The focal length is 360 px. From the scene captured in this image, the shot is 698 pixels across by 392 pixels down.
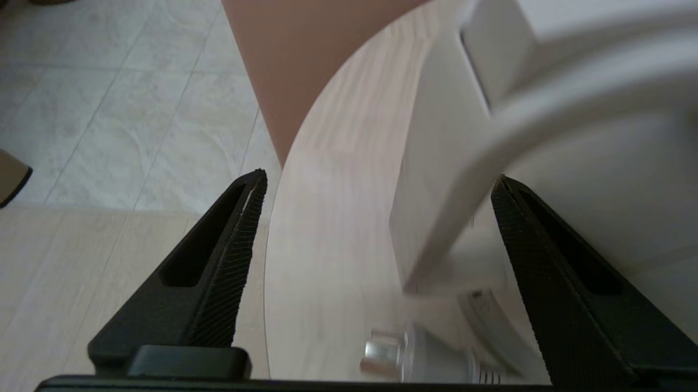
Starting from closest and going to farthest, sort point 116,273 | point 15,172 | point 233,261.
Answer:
point 233,261, point 116,273, point 15,172

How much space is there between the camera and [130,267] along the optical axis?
102.3 centimetres

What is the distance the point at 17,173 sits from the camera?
1160mm

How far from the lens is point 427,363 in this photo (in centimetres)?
17.8

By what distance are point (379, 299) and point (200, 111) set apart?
4.261 feet

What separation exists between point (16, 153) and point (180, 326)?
1652 millimetres

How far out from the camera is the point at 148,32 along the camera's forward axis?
1536 mm

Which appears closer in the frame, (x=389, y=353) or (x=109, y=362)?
(x=109, y=362)

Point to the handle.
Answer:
(463, 185)

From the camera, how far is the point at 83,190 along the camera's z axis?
3.774ft

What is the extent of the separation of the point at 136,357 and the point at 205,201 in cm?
114.4

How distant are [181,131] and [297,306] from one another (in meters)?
1.240

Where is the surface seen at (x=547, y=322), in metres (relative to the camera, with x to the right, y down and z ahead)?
(0.050, 0.031, 0.091)

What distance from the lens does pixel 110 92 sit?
1.365m

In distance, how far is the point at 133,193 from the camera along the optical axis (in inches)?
44.90

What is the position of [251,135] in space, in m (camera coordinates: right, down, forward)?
(-0.357, -0.230, 1.249)

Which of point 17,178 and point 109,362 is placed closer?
point 109,362

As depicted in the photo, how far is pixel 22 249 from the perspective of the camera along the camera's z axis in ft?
3.478
